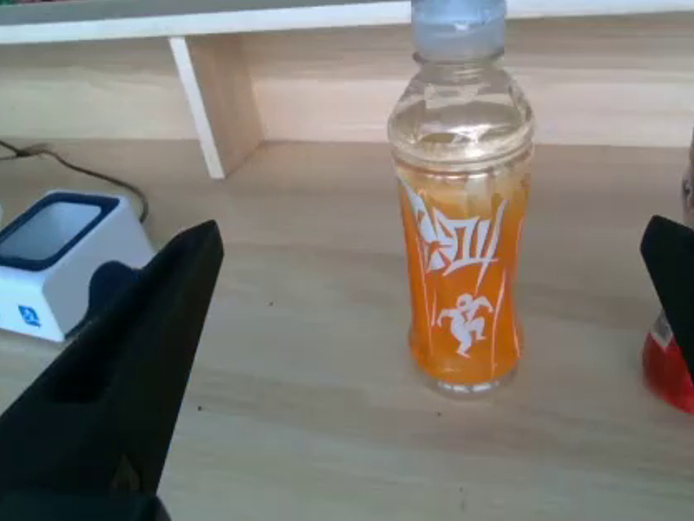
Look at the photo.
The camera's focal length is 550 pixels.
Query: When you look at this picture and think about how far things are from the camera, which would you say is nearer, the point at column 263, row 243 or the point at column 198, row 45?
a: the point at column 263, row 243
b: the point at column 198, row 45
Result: a
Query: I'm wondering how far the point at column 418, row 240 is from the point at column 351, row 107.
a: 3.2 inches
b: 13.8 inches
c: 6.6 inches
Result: b
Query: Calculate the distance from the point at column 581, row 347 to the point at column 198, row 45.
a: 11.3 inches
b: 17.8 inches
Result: b
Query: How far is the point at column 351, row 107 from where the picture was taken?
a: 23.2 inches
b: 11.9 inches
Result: a
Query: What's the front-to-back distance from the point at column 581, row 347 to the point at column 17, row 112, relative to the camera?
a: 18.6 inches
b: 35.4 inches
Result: a
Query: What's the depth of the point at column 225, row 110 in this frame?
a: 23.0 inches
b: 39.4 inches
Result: a
